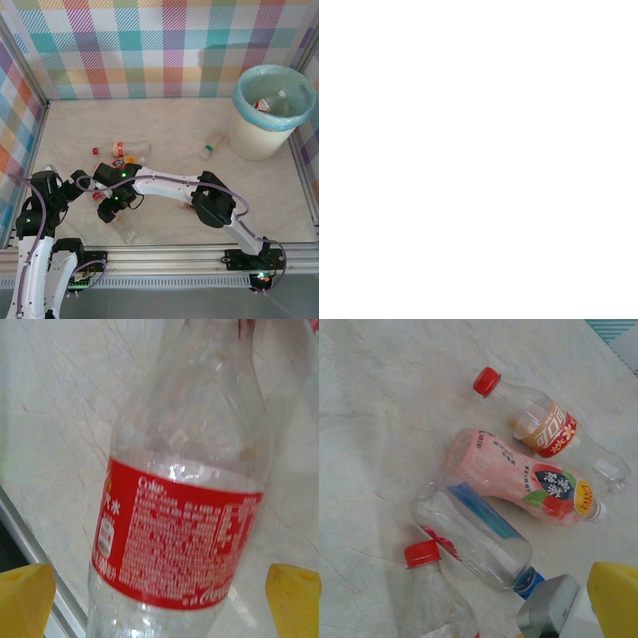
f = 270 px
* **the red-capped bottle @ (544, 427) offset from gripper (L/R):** Right 10.6 centimetres
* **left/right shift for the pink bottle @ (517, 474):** Right 6.4 centimetres
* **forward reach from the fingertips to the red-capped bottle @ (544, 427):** 22.9 centimetres
